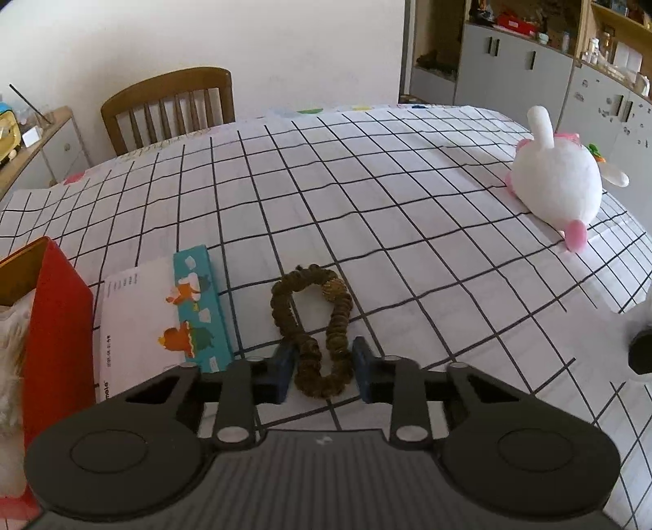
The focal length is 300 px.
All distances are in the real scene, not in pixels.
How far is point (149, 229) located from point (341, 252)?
0.175 meters

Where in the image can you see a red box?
[57,326]

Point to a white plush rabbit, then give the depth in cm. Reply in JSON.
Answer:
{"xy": [554, 187], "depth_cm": 21.1}

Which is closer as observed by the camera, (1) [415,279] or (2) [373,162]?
(1) [415,279]

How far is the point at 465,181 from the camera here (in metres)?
0.294

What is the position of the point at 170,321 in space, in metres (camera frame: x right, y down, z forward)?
(-0.086, 0.028, 0.157)

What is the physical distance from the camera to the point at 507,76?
5.059 feet

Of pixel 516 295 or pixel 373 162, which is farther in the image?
pixel 373 162

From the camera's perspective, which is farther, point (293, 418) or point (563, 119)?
point (563, 119)

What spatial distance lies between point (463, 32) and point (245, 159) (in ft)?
8.329

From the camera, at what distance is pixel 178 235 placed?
241mm

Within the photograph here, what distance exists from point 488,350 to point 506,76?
2.345 m

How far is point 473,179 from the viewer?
0.973 feet

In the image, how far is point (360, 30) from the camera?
0.881 m

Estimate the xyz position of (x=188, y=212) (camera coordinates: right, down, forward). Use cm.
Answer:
(-12.3, -5.5, 25.9)

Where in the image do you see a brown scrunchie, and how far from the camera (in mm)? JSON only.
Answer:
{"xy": [341, 322], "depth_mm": 166}

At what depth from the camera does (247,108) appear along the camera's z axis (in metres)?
0.971

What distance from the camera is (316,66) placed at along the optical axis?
944mm

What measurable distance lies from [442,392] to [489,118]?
54.4 cm

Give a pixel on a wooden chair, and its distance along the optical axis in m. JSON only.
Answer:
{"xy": [171, 106], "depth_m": 0.804}

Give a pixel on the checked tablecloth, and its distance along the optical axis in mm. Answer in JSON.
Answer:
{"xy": [367, 195], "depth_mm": 269}

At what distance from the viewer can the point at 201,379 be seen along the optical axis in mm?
87
